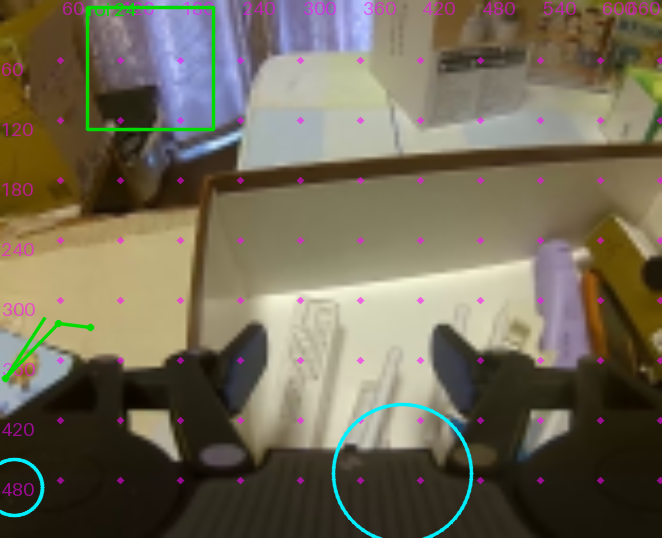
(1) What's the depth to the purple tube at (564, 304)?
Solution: 273 mm.
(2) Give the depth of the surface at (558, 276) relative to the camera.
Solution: 282 mm.
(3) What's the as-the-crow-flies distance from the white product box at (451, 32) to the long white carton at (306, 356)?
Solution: 300 mm.
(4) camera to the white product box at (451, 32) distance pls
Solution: 333 mm.
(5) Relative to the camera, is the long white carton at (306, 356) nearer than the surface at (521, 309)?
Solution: Yes.
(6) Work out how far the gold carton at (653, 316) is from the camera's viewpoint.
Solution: 232 mm.
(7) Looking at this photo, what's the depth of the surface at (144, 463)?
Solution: 58 mm.
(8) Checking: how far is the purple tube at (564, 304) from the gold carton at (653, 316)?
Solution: 68 mm.
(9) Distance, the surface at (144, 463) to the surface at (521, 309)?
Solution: 292 mm.
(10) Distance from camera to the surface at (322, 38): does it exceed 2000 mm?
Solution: No.
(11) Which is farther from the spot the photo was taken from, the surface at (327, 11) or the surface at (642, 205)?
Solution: The surface at (327, 11).
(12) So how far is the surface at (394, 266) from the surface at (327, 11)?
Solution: 1192 mm.
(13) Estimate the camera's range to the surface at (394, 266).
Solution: 300 mm.
